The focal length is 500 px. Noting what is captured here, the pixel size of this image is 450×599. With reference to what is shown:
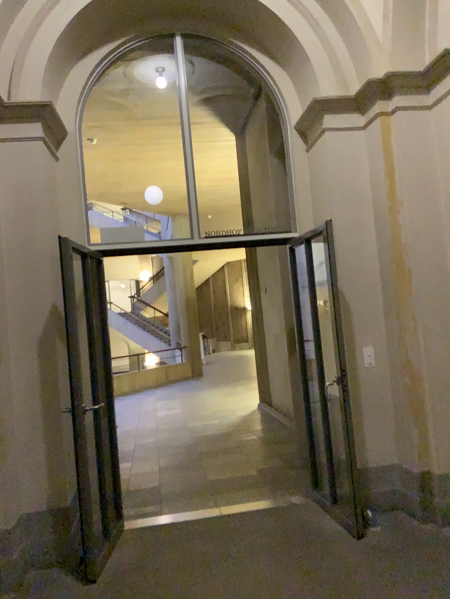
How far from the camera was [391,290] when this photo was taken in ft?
12.1

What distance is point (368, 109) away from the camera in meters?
3.70

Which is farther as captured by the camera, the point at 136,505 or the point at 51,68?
the point at 136,505

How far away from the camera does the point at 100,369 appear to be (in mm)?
3453

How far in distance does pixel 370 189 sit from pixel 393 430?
1.78 meters

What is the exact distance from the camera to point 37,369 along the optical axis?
3.40 m

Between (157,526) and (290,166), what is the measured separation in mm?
3261

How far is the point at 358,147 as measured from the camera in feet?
12.4

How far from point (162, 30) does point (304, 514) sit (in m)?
4.07

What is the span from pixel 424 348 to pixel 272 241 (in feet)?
4.53

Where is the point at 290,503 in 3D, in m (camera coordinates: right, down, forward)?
(0.52, 1.64, 3.89)

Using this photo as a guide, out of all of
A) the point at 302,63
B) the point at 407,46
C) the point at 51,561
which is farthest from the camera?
the point at 302,63

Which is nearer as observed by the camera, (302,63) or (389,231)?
(389,231)

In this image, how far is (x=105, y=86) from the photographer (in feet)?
15.7

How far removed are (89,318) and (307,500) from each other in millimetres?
2191

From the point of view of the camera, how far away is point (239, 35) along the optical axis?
4270 millimetres

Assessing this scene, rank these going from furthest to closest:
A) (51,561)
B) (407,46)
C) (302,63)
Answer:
(302,63), (407,46), (51,561)

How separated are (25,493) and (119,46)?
347 centimetres

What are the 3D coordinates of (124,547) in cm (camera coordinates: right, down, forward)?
(-68, 175, 343)

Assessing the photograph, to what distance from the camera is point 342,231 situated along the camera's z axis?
380 centimetres

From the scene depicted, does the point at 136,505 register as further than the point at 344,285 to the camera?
Yes

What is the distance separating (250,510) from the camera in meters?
3.83

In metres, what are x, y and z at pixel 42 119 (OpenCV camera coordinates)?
(-1.28, -1.22, 3.51)
